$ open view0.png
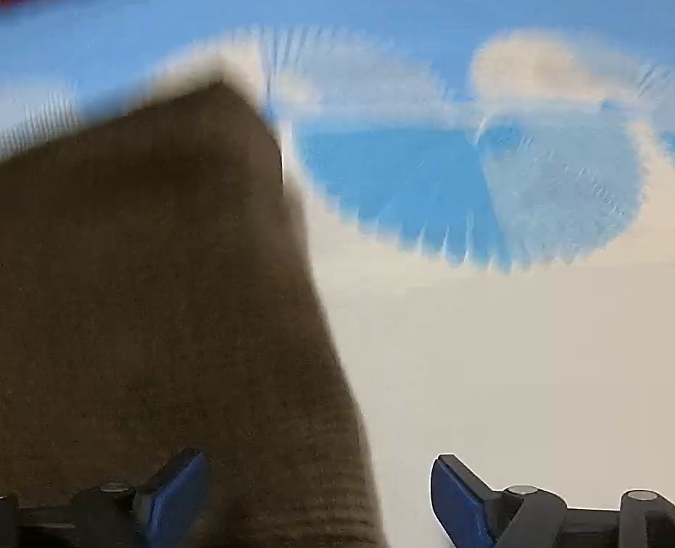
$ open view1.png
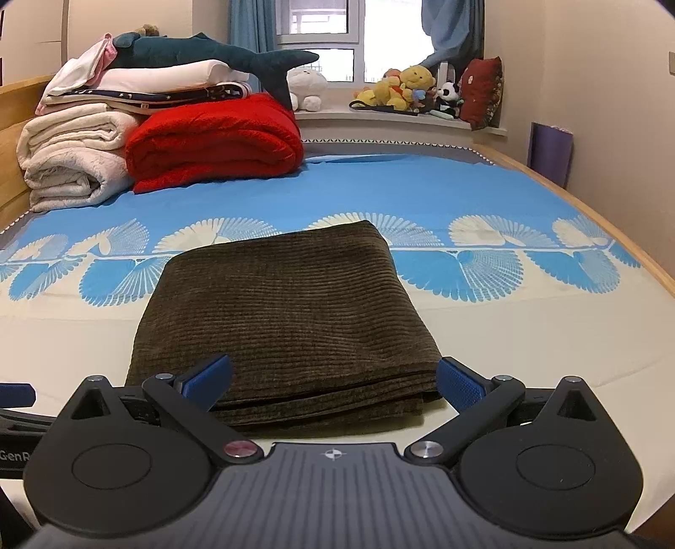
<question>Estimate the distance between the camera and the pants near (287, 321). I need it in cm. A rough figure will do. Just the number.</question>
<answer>32</answer>
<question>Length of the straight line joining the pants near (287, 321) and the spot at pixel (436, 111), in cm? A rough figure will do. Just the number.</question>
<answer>147</answer>
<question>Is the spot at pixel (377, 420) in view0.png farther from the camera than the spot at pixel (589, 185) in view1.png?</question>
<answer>no</answer>
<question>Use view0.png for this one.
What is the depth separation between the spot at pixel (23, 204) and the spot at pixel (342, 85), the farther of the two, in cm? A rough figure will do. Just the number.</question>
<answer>17</answer>
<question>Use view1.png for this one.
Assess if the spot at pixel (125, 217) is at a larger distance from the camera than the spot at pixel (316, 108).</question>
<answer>no</answer>
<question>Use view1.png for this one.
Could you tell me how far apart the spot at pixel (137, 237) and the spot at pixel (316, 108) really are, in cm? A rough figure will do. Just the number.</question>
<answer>101</answer>
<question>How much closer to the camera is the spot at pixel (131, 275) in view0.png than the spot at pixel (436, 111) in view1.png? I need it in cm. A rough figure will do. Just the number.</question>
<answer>113</answer>
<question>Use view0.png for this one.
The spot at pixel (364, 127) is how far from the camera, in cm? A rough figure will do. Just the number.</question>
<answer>36</answer>
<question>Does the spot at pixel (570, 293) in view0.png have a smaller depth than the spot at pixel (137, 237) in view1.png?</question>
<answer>yes</answer>
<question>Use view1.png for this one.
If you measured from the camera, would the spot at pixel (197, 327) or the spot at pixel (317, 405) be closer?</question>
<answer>spot at pixel (317, 405)</answer>
